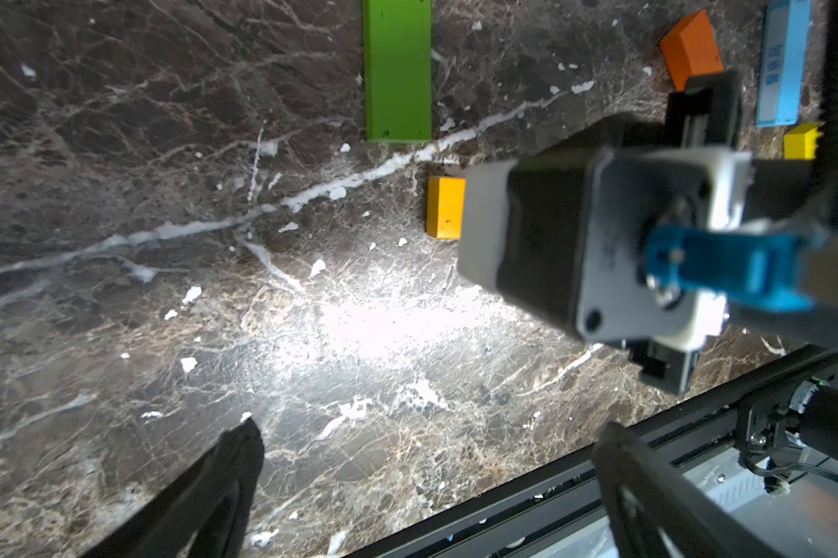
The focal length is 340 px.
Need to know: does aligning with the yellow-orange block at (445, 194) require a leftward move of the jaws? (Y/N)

N

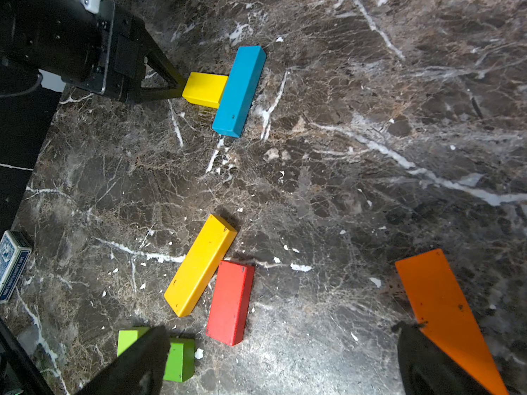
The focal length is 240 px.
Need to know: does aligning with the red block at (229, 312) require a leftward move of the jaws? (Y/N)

Y

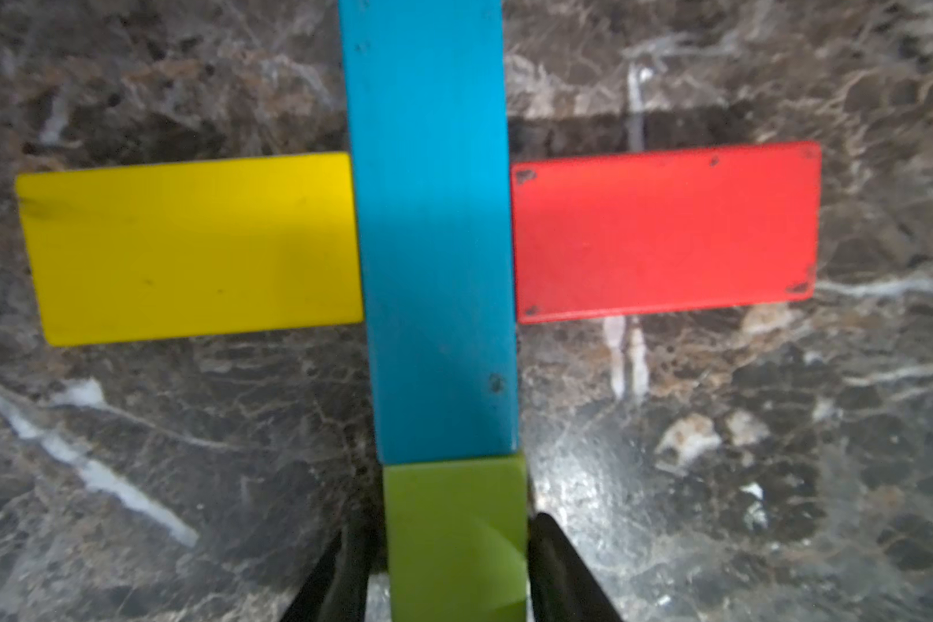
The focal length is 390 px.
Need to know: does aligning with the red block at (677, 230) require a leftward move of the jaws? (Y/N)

N

